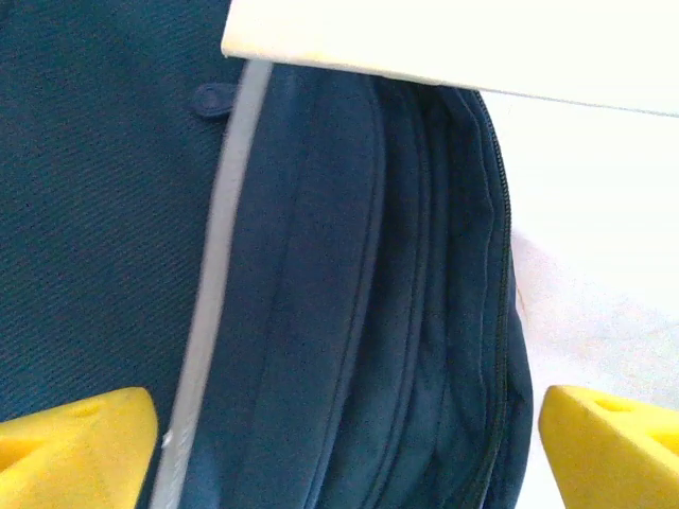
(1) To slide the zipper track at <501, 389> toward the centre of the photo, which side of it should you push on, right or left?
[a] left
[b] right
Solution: b
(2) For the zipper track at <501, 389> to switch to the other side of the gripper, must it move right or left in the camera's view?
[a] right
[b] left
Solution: b
